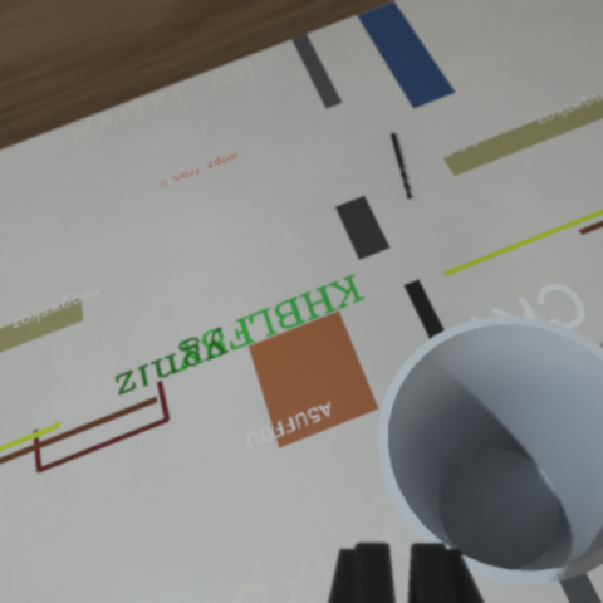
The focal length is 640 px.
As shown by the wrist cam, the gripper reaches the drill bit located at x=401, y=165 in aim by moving up.
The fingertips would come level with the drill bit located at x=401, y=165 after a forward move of 28.5 cm.
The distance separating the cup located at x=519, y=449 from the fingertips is 17.9 cm.
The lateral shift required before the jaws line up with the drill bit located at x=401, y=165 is 2.6 cm to the right.
